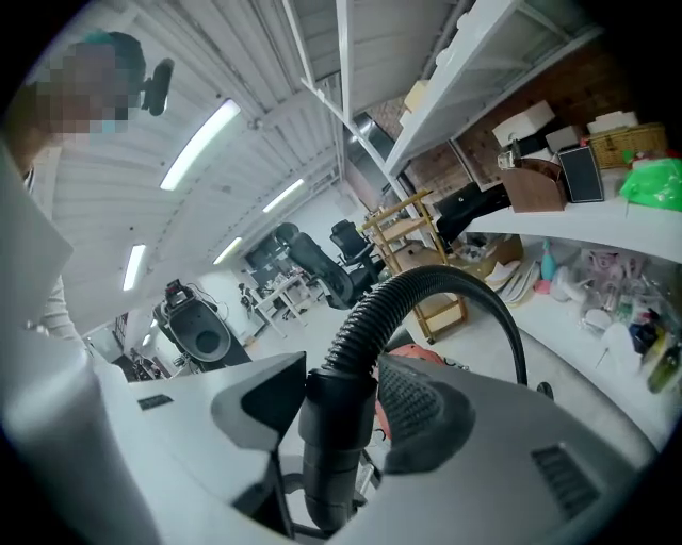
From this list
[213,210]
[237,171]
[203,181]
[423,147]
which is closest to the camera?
[423,147]

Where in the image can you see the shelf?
[607, 226]

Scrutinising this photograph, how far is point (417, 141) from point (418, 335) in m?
1.144

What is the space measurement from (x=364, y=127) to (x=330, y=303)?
1.439m

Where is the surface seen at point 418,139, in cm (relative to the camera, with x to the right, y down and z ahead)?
(37.8, -64.4, 59.2)

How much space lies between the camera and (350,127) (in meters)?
0.827

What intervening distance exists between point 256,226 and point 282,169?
184.1 cm

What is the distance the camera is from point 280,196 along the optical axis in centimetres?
346.5

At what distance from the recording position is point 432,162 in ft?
4.047

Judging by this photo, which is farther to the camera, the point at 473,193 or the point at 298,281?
the point at 298,281

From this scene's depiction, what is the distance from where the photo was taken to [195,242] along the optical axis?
3050 mm

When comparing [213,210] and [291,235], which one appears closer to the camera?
[291,235]

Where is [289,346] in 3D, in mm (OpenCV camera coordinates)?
(-726, 1052, 2224)

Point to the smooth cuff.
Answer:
(336, 415)

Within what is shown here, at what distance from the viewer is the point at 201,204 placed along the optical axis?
2.300m

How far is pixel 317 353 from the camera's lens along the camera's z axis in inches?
64.34

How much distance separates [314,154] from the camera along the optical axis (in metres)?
3.409

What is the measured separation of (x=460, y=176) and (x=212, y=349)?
7.463 feet

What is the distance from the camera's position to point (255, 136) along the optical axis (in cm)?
170.1
